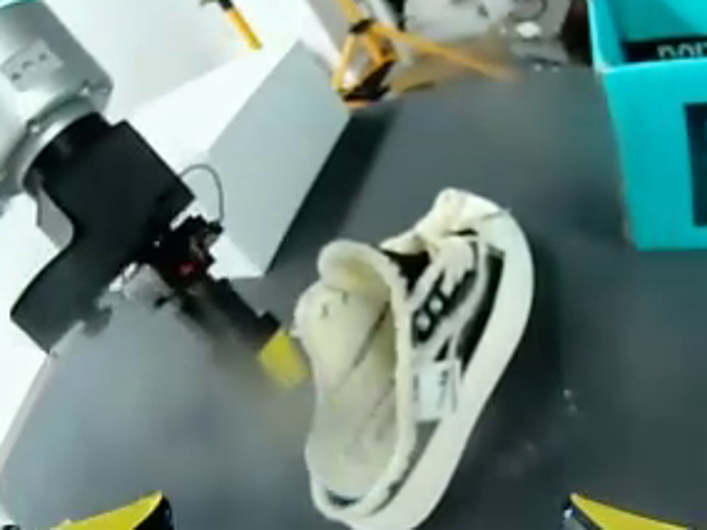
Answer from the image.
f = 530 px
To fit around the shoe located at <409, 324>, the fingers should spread 137 mm.
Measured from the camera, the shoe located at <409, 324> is 289 mm away.
